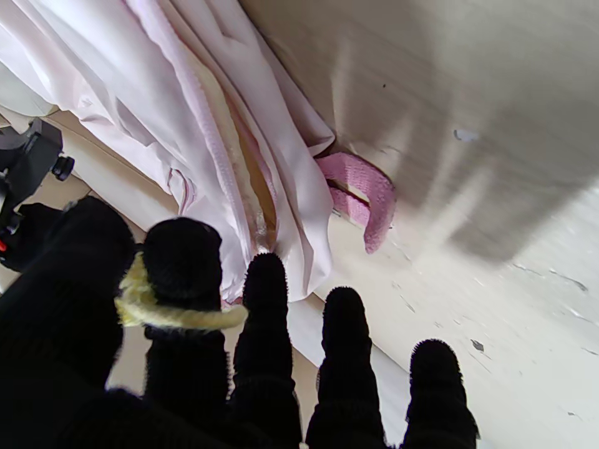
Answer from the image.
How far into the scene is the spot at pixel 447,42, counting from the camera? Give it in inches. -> It's about 3.7 in away.
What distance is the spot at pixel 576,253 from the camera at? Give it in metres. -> Roughly 0.118 m.
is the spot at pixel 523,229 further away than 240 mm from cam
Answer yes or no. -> no
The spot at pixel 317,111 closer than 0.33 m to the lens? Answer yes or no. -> yes
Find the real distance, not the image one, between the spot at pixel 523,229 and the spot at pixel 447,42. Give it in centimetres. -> It comes to 7.2 cm.
